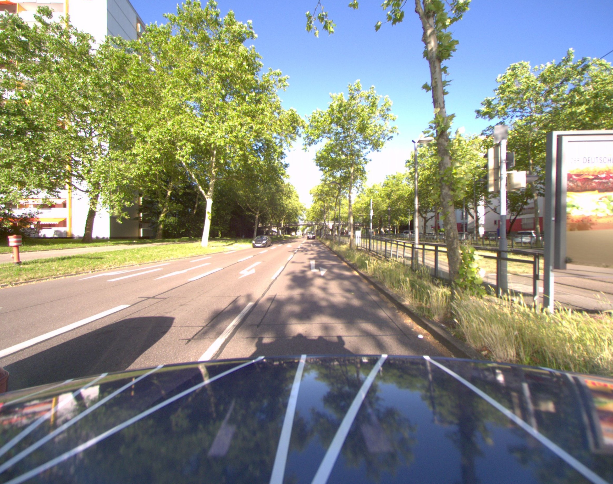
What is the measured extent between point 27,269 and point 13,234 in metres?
11.7

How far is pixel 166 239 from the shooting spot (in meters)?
31.0

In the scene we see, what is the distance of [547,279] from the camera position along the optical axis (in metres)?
3.34

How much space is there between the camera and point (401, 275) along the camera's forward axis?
7.72m

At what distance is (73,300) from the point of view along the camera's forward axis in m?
6.63

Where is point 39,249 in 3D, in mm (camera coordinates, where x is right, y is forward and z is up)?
(-17328, 15204, -491)

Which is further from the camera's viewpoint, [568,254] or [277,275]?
[277,275]

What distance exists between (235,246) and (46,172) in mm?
16224

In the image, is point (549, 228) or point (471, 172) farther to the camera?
point (471, 172)

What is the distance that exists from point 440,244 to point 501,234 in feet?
62.9

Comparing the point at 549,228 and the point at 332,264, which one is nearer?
the point at 549,228

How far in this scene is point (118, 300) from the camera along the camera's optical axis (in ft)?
21.4

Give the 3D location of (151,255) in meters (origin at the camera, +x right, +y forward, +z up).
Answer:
(-10.20, 15.45, -0.89)

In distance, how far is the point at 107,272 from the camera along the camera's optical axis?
1116 centimetres

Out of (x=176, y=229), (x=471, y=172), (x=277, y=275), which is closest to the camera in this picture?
(x=471, y=172)

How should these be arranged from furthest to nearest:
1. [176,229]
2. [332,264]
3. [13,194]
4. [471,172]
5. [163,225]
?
1. [176,229]
2. [163,225]
3. [13,194]
4. [332,264]
5. [471,172]

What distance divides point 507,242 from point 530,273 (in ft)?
7.54

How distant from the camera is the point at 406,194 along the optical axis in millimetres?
39551

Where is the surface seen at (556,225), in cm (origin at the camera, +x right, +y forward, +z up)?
(335, 324, 23)

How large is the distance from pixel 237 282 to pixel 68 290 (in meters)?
5.38

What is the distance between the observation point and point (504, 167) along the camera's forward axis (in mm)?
5436

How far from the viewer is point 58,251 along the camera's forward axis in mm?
15806

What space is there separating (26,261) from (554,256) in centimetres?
1879
